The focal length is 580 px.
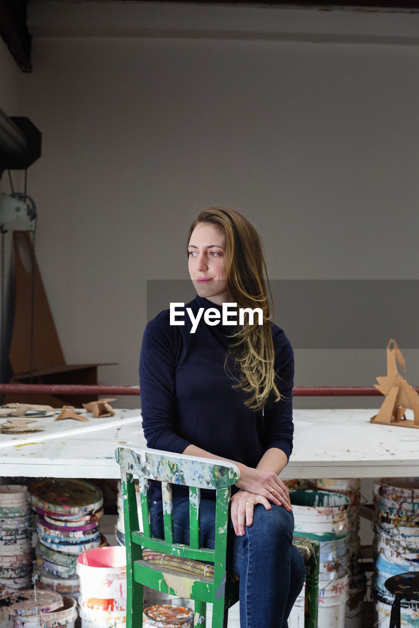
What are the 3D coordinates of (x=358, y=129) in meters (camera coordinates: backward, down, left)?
(-5.49, -1.76, -1.42)

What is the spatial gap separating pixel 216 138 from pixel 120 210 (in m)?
1.14

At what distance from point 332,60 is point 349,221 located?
5.02 feet

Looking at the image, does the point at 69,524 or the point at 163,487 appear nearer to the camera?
the point at 163,487

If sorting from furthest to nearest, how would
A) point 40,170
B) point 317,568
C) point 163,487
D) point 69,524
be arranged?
point 40,170 > point 69,524 > point 317,568 > point 163,487

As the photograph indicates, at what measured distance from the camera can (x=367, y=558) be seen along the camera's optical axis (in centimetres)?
280

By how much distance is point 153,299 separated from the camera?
13.6 ft

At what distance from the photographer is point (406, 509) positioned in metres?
2.09

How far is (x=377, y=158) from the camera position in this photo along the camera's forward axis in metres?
5.52

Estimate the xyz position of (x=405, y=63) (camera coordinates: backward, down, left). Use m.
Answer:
(-5.52, -2.40, -1.87)

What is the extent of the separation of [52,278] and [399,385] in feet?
12.1

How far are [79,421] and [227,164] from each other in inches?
143

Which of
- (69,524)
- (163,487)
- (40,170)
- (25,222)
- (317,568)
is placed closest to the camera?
(163,487)

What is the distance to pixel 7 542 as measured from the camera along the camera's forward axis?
7.11 feet

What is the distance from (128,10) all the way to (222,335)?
4.48m

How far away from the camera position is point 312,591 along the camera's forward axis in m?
1.48

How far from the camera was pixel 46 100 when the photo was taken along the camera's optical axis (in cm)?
529

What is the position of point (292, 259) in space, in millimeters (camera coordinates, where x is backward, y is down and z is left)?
(-5484, -522, -791)

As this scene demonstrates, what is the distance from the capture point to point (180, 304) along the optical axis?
1.56 m

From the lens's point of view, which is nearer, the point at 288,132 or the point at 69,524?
the point at 69,524

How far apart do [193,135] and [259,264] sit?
4152 millimetres

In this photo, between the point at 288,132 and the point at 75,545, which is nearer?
the point at 75,545

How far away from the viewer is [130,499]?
1.31m
